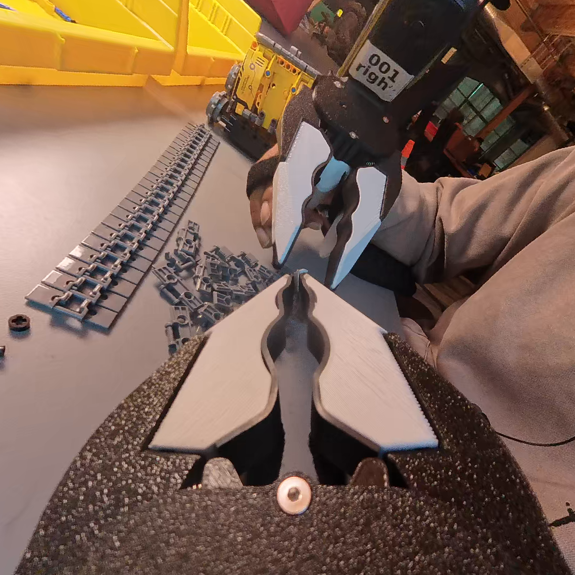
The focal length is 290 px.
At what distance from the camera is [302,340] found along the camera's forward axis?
24.5cm

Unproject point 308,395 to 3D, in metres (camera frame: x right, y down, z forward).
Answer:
(0.016, 0.081, 0.210)

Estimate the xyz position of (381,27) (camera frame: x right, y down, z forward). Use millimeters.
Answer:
(57, -154, 185)

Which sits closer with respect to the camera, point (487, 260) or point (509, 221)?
point (509, 221)

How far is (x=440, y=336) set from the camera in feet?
1.183

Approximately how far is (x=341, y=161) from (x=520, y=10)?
23.654ft

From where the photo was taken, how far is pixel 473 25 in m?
4.711

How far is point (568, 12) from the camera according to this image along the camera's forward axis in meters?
4.267

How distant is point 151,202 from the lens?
24.4cm

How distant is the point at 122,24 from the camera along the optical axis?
335mm

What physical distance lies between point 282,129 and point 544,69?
23.760 ft

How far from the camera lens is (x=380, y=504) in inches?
1.86

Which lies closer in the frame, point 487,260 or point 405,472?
point 405,472

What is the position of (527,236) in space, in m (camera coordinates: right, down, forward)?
(0.276, -0.057, 0.329)

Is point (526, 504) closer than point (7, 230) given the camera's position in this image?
Yes

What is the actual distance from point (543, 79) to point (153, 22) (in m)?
7.168

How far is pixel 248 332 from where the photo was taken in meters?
0.097

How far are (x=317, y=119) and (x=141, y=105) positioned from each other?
22.4 cm

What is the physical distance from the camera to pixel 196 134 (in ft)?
1.148

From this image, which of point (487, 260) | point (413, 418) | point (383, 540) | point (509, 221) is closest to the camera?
point (383, 540)

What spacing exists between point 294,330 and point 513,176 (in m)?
0.335

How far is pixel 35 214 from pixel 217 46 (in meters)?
0.466

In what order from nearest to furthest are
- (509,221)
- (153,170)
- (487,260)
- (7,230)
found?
(7,230) < (153,170) < (509,221) < (487,260)
